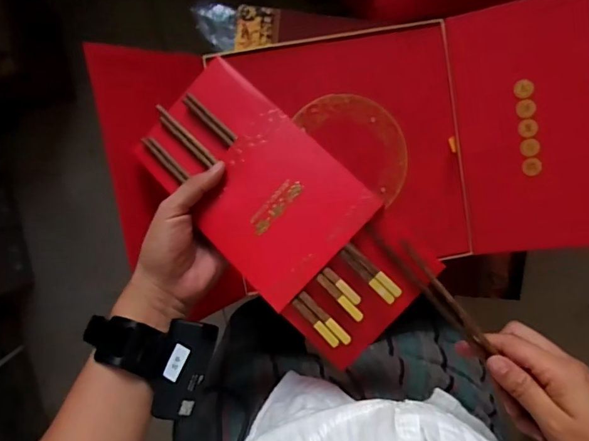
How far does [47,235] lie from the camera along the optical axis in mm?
1336

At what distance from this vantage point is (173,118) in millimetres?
424

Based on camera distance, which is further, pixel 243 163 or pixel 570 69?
pixel 570 69

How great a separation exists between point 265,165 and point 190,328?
0.143 meters

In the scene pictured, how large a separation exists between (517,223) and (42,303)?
129.6 cm

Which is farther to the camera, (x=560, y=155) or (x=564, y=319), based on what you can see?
(x=564, y=319)

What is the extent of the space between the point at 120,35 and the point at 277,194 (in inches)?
48.32

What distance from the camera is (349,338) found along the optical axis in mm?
360

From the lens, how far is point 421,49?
0.556m

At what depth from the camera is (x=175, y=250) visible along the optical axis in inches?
14.74

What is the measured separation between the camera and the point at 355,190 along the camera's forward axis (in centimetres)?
37.3

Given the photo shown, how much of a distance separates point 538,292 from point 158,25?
4.553 feet

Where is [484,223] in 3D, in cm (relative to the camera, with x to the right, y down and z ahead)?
(23.2, 0.3, 57.9)

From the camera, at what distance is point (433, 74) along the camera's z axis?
561mm

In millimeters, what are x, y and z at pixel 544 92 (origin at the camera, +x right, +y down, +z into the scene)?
(281, -145, 531)

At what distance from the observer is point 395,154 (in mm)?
567

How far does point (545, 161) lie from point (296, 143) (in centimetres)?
32.9

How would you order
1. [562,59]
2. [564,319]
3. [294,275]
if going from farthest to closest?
[564,319] > [562,59] > [294,275]

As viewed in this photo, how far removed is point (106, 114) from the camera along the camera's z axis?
42.2 centimetres

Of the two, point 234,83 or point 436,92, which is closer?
point 234,83

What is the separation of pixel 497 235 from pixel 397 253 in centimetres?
25.8

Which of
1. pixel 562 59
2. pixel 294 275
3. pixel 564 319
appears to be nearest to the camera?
pixel 294 275

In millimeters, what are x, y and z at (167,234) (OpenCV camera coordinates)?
(-102, 11, 372)
